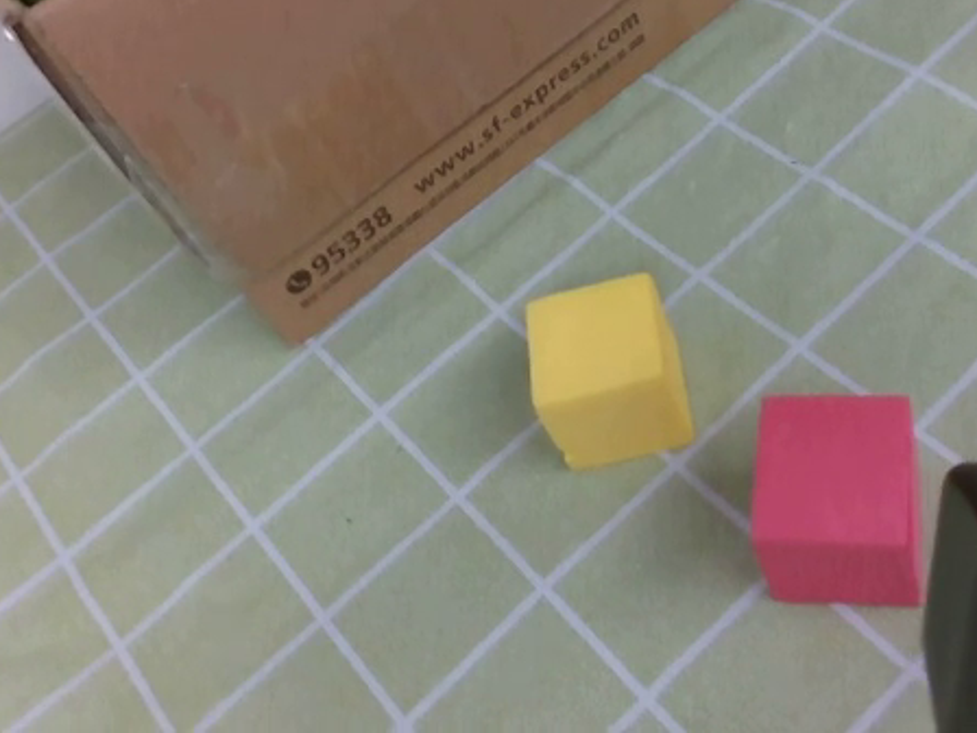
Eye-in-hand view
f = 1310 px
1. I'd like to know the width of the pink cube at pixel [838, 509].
4 cm.
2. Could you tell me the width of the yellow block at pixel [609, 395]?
4 cm.
